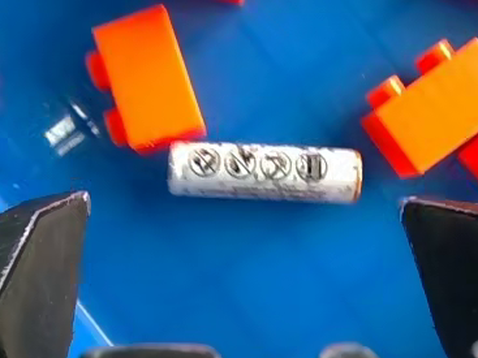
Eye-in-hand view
Tip to tip, the orange brick measures about 1.5 in.
In camera coordinates, the battery has a depth of 5.7 in.
The width across the battery works out to 0.6 in.
The orange brick is roughly 0.9 in across.
In this image, the depth of the orange brick is roughly 5.8 in.
Measured along its longest side, the battery is about 2.2 in.
